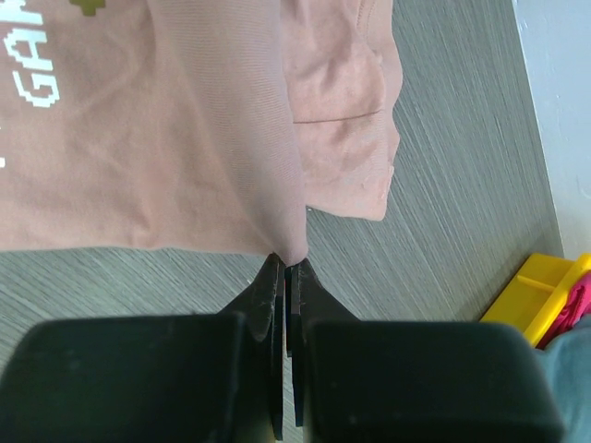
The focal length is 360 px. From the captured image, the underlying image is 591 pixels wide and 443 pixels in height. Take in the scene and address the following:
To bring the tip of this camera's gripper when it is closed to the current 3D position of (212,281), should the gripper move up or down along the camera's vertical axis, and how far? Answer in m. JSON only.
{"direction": "down", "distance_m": 0.020}

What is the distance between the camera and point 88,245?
7.14 inches

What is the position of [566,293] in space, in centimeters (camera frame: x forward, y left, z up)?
(35.7, -26.9, -7.2)

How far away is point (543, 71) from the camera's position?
1.106 feet

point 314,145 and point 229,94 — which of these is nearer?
point 229,94

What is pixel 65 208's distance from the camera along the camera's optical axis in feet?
0.554

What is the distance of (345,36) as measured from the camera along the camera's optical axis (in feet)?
0.662

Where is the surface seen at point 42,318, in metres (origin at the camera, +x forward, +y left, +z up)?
(0.184, 0.131, -0.050)

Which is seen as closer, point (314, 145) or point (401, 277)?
point (314, 145)

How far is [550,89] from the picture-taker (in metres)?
0.343

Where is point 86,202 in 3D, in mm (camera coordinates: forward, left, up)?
(172, 101, 9)

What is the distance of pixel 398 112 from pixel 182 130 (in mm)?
172

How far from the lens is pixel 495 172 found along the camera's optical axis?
356mm

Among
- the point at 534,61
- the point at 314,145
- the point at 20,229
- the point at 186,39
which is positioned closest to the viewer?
the point at 186,39

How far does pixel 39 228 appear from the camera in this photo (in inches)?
6.55

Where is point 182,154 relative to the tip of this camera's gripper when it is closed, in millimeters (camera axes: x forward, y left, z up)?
(28, 54, 51)

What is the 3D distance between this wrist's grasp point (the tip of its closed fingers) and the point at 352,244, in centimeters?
13.9

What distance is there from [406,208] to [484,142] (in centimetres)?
11.1

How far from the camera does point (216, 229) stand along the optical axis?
18.7cm

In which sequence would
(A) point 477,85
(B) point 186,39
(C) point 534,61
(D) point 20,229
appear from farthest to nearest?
(C) point 534,61 → (A) point 477,85 → (D) point 20,229 → (B) point 186,39

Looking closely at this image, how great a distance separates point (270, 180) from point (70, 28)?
0.107 meters

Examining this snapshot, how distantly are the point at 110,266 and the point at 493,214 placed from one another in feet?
1.157

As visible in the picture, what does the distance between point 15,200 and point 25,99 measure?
0.044 meters

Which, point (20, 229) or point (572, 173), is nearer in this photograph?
point (20, 229)

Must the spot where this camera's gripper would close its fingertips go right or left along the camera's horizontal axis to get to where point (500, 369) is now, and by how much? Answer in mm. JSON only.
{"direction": "right", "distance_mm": 21}

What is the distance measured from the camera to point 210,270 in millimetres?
225

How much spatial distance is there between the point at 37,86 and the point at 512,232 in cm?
43.4
